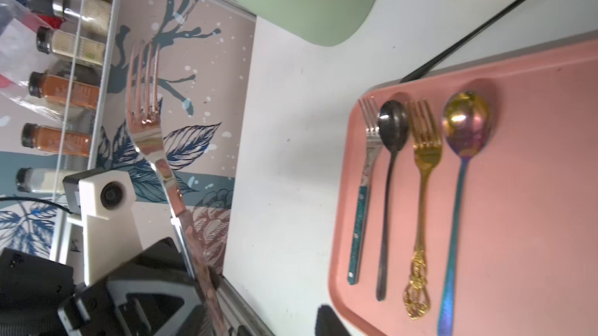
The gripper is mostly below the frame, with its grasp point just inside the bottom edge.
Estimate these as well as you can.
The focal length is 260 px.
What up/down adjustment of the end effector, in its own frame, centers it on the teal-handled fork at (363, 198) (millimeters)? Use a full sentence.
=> The up/down move of the end effector in its own frame that lines it up with the teal-handled fork at (363, 198) is 82mm down.
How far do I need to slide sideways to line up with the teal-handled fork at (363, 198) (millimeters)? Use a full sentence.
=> In the left-right direction, the teal-handled fork at (363, 198) is displaced from the claw by 122mm to the right.
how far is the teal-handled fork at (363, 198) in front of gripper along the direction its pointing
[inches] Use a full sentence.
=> Along the tool axis, the teal-handled fork at (363, 198) sits beyond the tool tip by 8.2in.
